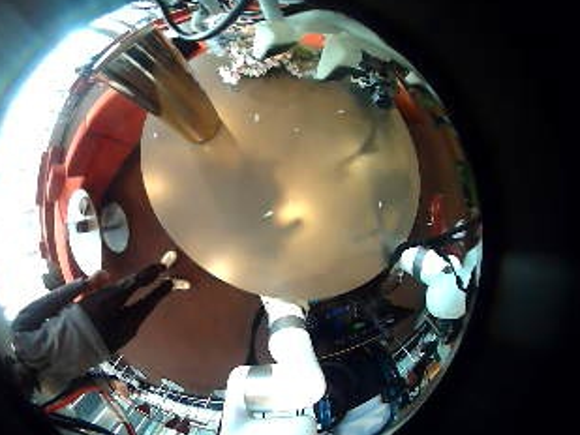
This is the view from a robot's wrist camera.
Where along the depth axis is the spot at [235, 137], counting from the camera?
(a) 29.3 centimeters (b) 14.4 centimeters
Answer: a
Does the spot at [239, 240] sit beyond the 20 centimeters mark from the camera?
(a) No (b) Yes
Answer: b
I'd like the distance from the camera to the spot at [269, 216].
(a) 31.6 centimeters (b) 9.1 centimeters (c) 59.0 centimeters (d) 17.0 centimeters
Answer: a
Could you check which is nearer to the camera, the spot at [220, 314] or the spot at [299, 345]?
(a) the spot at [299, 345] (b) the spot at [220, 314]
Answer: a
The spot at [235, 340] and the spot at [299, 345]: distance?
(a) 147.7 centimeters (b) 222.3 centimeters
Answer: a
Along the viewing direction, how far away is the spot at [235, 340]?
(a) 108.6 centimeters (b) 69.9 centimeters
Answer: a
Using depth, how far is the spot at [220, 314] from the spot at [190, 299]?
(a) 34.7 centimeters (b) 50.9 centimeters
Answer: a
